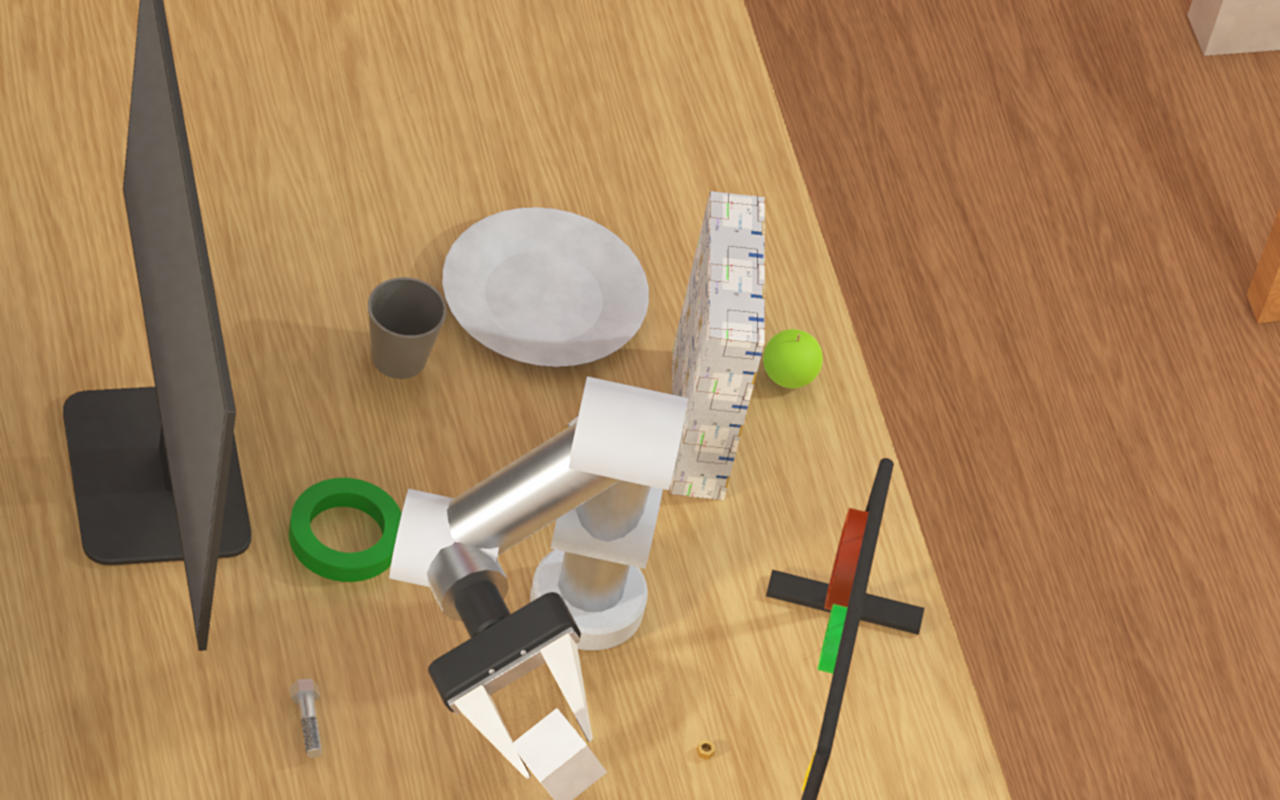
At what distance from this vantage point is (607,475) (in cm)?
427.9

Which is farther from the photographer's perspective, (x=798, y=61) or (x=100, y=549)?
(x=798, y=61)

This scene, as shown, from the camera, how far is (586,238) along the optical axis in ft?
16.33

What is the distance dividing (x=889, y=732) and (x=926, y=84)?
1.69 metres

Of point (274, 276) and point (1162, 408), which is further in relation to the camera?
point (1162, 408)

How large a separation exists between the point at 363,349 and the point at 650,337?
30.7 centimetres

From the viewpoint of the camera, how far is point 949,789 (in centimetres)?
460.5

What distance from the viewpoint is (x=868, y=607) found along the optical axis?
471.9 cm

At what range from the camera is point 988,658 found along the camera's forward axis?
5.56 metres

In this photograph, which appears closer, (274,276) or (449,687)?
(449,687)

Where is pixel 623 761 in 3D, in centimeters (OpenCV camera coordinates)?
(-1.6, 35.5, 456.9)

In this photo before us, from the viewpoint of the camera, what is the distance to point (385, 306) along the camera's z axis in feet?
15.84

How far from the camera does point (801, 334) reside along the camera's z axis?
4.88 meters

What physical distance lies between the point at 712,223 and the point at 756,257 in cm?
6.0

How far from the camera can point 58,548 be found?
4633 millimetres

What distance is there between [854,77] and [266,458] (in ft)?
5.32

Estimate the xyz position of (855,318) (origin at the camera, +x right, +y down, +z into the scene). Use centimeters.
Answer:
(27.2, -10.3, 587.3)
